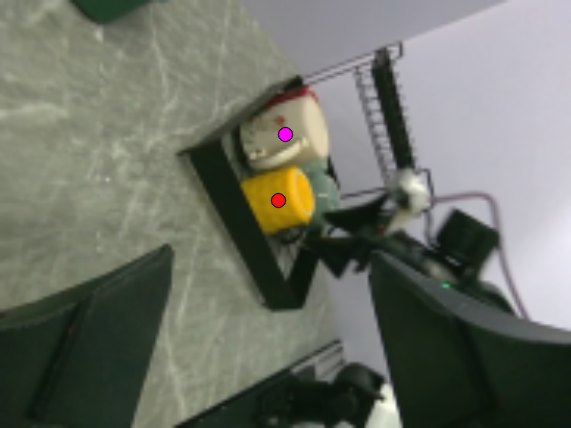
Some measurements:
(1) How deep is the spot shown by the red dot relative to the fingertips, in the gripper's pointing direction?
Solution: 9.6 in
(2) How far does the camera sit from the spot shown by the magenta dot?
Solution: 20.3 in
